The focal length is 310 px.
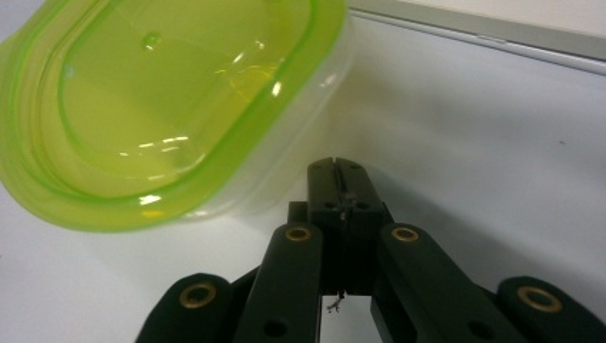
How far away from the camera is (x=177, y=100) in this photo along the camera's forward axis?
155mm

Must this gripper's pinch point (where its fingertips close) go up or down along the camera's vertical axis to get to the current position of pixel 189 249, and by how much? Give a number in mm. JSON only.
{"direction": "down", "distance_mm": 25}

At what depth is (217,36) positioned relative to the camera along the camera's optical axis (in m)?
0.162

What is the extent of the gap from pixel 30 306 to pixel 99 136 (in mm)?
85

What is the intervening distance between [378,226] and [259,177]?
5.1cm

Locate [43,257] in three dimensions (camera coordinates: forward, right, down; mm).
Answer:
(147, -123, 41)

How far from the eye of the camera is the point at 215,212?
0.117 meters

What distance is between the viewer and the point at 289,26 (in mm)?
143

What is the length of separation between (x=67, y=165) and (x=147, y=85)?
0.199ft

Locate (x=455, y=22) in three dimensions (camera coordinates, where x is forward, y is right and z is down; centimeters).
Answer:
(11.7, 5.8, -5.7)

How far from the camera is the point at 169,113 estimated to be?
154 millimetres

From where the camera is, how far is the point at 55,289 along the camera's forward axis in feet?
0.457

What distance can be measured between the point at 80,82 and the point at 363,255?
19.1 centimetres

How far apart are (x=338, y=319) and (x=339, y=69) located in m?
0.090

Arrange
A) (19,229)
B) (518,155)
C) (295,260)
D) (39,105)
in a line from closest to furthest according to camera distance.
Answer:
(295,260) → (518,155) → (19,229) → (39,105)

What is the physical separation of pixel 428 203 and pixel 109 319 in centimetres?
13.4

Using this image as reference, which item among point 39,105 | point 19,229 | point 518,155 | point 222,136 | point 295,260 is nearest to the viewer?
point 295,260

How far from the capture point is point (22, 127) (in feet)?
0.596

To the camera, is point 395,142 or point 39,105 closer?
point 395,142

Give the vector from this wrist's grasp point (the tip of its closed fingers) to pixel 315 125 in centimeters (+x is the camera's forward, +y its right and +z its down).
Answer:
(0.7, -0.4, -2.4)

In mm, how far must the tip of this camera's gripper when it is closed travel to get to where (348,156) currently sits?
17

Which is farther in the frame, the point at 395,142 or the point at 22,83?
the point at 22,83

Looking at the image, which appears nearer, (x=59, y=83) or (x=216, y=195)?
(x=216, y=195)

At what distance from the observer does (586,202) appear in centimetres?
9.4

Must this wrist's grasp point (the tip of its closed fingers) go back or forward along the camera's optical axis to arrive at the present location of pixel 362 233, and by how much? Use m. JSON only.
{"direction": "back", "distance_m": 0.036}

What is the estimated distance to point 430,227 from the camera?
104 millimetres

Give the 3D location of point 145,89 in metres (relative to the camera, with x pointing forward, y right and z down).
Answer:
(0.165, -0.084, -0.044)
